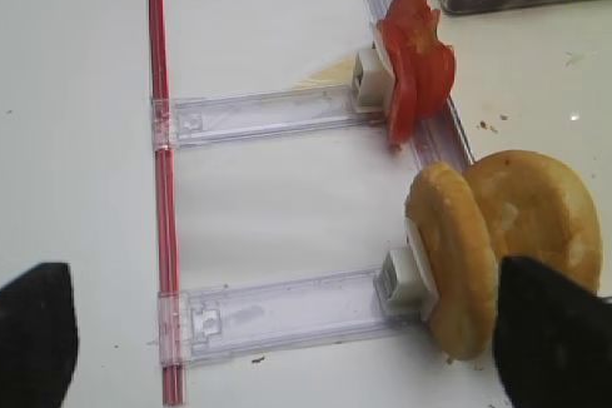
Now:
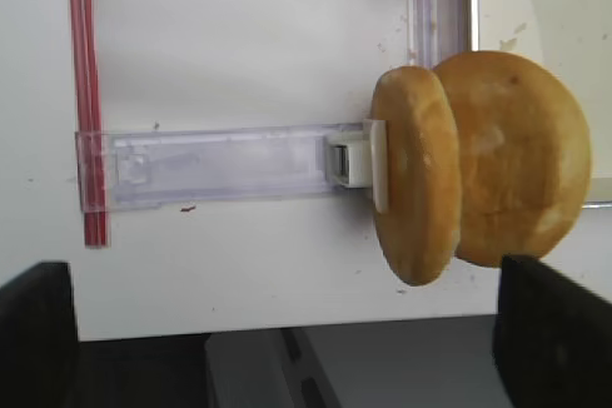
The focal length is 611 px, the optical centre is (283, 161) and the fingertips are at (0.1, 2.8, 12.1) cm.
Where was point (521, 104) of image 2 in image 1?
[518, 174]
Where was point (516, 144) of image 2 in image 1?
[527, 207]
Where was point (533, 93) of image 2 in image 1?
[523, 162]
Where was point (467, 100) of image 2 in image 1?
[480, 196]
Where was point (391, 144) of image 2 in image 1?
[425, 238]
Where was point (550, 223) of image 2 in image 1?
[578, 255]
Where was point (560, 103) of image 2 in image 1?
[546, 161]
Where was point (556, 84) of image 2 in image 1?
[539, 155]
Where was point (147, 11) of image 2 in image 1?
[216, 201]
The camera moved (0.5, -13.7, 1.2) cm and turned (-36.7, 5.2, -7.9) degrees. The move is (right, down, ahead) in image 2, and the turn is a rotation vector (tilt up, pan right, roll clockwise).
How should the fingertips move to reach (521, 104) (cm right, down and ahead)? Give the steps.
In image 1: (518, 174)
Lens distortion: small
Corrected for the turn = (518, 174) rotated by (36.7, -5.2, 7.9) degrees = (521, -227)
Shift in y = -227 - 104 = -331 px
Pixels from centre = -227 - 161 = -388 px
Depth = (focal length · move down - pixels from centre · move ahead) / shift = (611 · (-13.7) - (-388) · 1.2) / (-331) = (-8370.7 - (-465.6)) / (-331) = -7905.1 / (-331) = 23.9 cm
Right of the camera = (x - centre x) · depth / focal length = (521 - 283) · 23.9 / 611 = 9.3 cm
Down from the camera = (y - centre y) · depth / focal length = (104 - 161) · 23.9 / 611 = -2.2 cm
From the fingertips = (right, down, depth) - fingertips = (9.3, -2.2, 23.9) - (0.1, 2.8, 12.1) = (9.2, -5.0, 11.8) cm
Would closing now pinch that exact spot? no
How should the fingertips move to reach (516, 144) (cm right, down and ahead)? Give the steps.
In image 1: (527, 207)
Lens distortion: small
Corrected for the turn = (527, 207) rotated by (36.7, -5.2, 7.9) degrees = (516, -182)
Shift in y = -182 - 144 = -326 px
Pixels from centre = -182 - 161 = -343 px
Depth = (focal length · move down - pixels from centre · move ahead) / shift = (611 · (-13.7) - (-343) · 1.2) / (-326) = (-8370.7 - (-411.6)) / (-326) = -7959.1 / (-326) = 24.4 cm
Right of the camera = (x - centre x) · depth / focal length = (516 - 283) · 24.4 / 611 = 9.3 cm
Down from the camera = (y - centre y) · depth / focal length = (144 - 161) · 24.4 / 611 = -0.7 cm
From the fingertips = (right, down, depth) - fingertips = (9.3, -0.7, 24.4) - (0.1, 2.8, 12.1) = (9.2, -3.5, 12.3) cm
Would closing now pinch that exact spot? no
